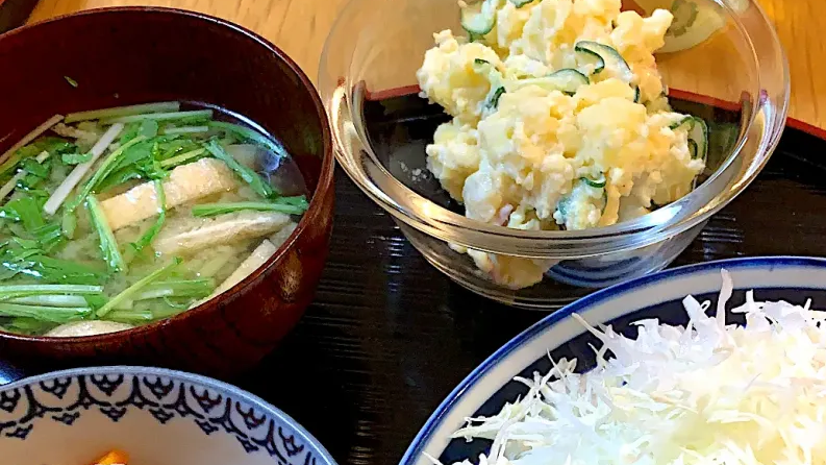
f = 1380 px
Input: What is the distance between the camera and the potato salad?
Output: Around 37.4 cm
